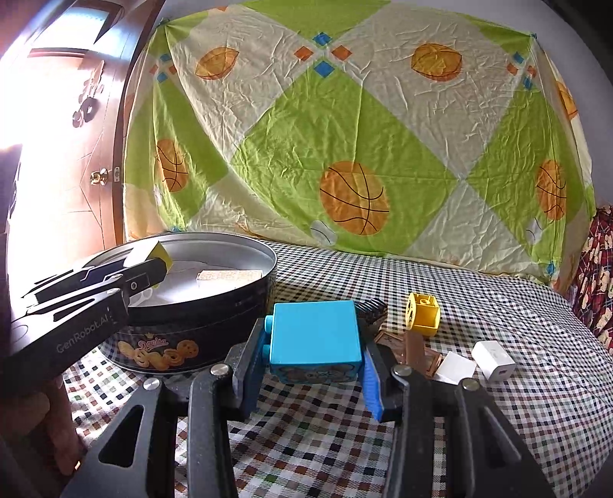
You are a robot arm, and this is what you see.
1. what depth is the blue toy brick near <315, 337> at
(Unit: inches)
3.8 in
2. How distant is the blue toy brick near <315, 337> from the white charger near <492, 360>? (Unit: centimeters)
20.7 cm
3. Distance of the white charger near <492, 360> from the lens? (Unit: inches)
6.6 in
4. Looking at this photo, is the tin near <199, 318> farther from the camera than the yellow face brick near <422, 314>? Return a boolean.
False
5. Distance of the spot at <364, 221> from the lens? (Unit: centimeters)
50.0 cm
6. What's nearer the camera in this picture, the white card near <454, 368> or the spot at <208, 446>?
The spot at <208, 446>
